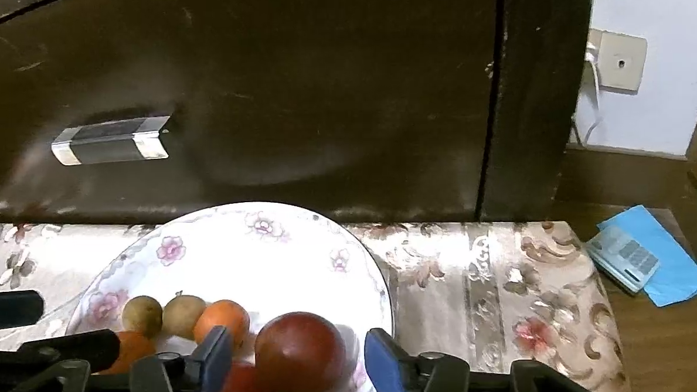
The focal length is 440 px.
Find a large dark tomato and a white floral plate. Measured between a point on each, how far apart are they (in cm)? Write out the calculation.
Large dark tomato: at (298, 348), depth: about 18.1 cm
White floral plate: at (272, 258), depth: about 26.1 cm
Gap in the image plane: about 3.7 cm
Depth gap = 26.1 - 18.1 = 8.0 cm
Straight-line distance = sqrt(gap in the image plane^2 + depth gap^2) = sqrt(3.7^2 + 8.0^2) = 8.8 cm
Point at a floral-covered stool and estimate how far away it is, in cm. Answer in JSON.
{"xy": [490, 295], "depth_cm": 22.9}
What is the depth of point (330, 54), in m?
0.203
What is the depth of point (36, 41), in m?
0.218
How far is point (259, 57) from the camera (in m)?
0.211
